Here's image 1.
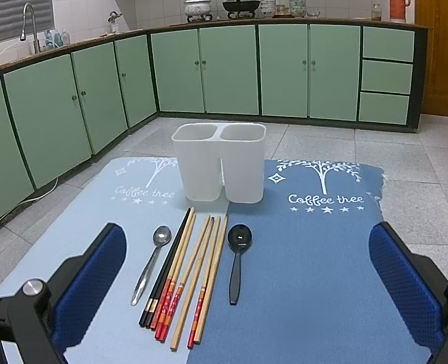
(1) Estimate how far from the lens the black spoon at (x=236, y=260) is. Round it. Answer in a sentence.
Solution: The black spoon at (x=236, y=260) is at a depth of 39 centimeters.
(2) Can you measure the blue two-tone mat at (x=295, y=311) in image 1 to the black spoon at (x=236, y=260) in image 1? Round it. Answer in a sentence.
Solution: The Euclidean distance from the blue two-tone mat at (x=295, y=311) in image 1 to the black spoon at (x=236, y=260) in image 1 measures 11 centimeters.
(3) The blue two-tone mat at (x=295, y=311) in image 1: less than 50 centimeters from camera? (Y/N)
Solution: Y
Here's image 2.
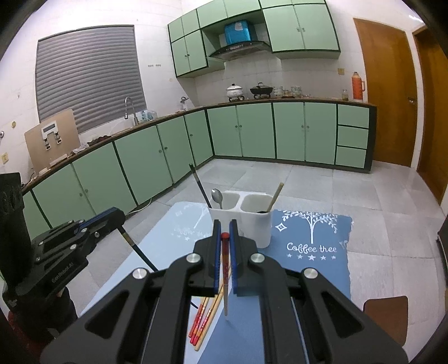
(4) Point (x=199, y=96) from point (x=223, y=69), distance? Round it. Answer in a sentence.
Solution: The segment joining point (x=199, y=96) and point (x=223, y=69) has a length of 68 centimeters.
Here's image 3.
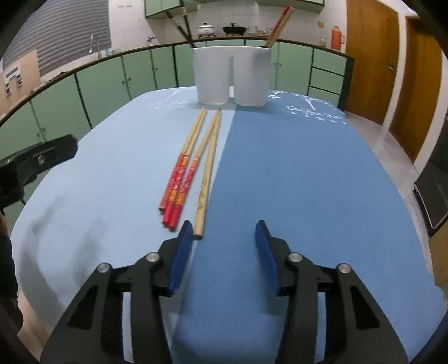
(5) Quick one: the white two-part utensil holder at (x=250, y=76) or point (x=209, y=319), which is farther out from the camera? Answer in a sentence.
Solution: In this photo, of point (x=209, y=319) and the white two-part utensil holder at (x=250, y=76), the more distant one is the white two-part utensil holder at (x=250, y=76).
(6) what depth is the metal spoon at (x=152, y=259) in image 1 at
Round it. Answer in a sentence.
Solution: The metal spoon at (x=152, y=259) in image 1 has a depth from the camera of 41 centimeters.
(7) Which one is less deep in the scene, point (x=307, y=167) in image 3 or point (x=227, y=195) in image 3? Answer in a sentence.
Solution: Looking at point (x=307, y=167) in image 3 and point (x=227, y=195) in image 3, the camera sits closer to point (x=227, y=195) in image 3.
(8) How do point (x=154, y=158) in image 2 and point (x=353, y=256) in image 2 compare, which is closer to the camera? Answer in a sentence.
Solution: When point (x=154, y=158) in image 2 and point (x=353, y=256) in image 2 are compared by distance to the camera, the closer is point (x=353, y=256) in image 2.
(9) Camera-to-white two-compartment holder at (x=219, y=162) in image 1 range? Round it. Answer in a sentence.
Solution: From the lens, the white two-compartment holder at (x=219, y=162) in image 1 is about 49 centimeters away.
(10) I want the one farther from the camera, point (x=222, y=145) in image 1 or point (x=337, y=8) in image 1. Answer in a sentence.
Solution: Between point (x=337, y=8) in image 1 and point (x=222, y=145) in image 1, the one that lies farther from the camera is point (x=337, y=8) in image 1.
